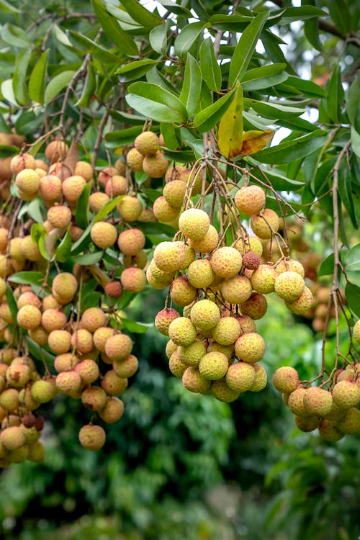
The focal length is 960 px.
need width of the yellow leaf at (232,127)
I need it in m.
0.02 meters
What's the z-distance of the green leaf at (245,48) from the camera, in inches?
37 inches
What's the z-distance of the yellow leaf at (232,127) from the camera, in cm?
89 centimeters
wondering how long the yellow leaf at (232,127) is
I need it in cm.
7 centimeters
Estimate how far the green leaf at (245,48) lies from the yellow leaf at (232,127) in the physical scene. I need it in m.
0.09 meters
